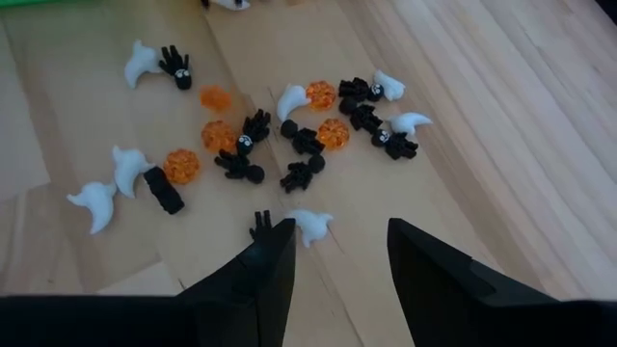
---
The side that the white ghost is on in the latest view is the left.
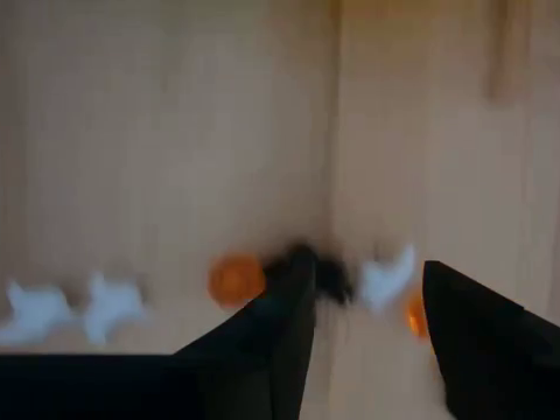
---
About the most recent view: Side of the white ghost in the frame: left.
